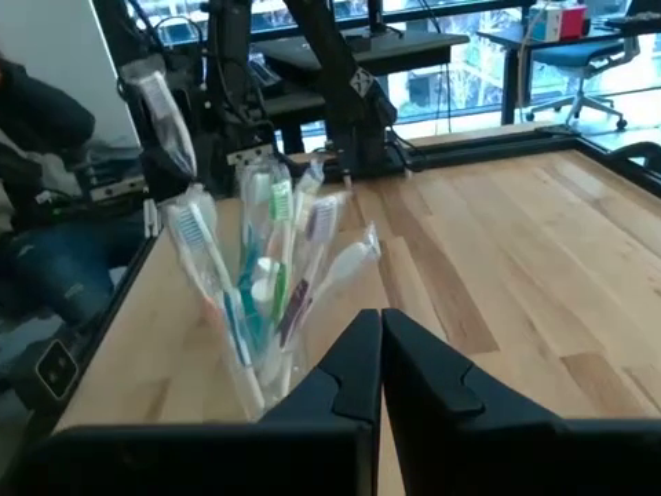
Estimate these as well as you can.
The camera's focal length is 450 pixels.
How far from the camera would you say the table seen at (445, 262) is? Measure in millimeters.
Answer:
Estimated at 535 millimeters.
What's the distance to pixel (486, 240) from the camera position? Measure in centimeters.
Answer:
About 56 centimeters from the camera.
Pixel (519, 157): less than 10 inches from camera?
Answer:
no
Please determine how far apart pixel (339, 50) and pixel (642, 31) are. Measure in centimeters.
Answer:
234 centimeters
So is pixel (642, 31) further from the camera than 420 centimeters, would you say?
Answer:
no
